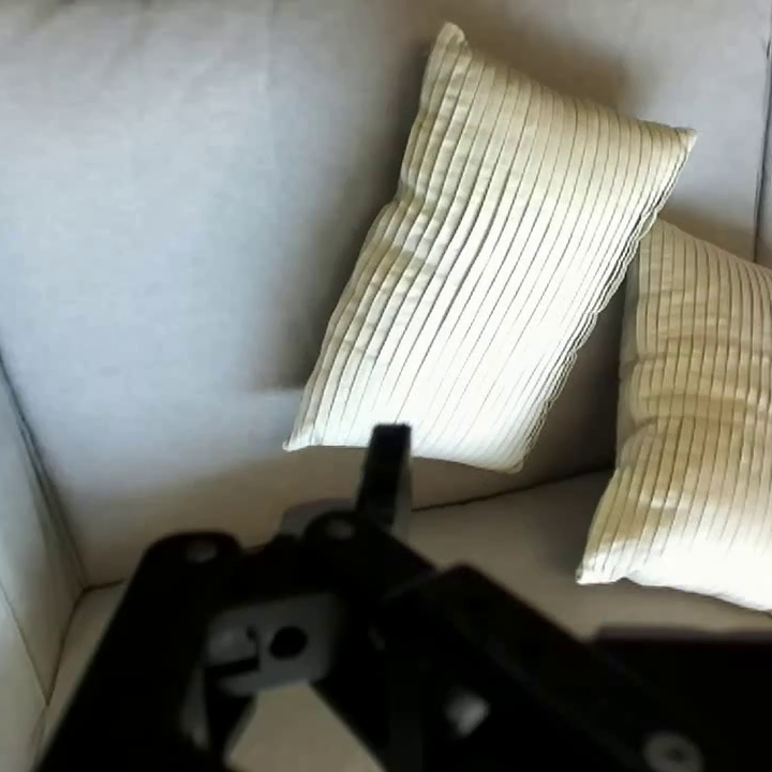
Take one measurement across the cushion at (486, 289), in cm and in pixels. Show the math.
Actual size ≈ 25.0 cm
Edge pixels: (367, 236), (586, 334)
Size in pixels = √((586 - 367)² + (334 - 236)²) = 240 px
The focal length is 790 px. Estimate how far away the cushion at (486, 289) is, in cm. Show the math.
Depth = focal length · actual size / size in pixels = 790 · 25.0 / 240 = 82.3 cm
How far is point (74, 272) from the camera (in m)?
0.759
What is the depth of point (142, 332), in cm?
79.7
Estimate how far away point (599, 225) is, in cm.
78.0
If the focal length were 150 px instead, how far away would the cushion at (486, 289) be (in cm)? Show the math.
Depth = focal length · actual size / size in pixels = 150 · 25.0 / 240 = 15.6 cm
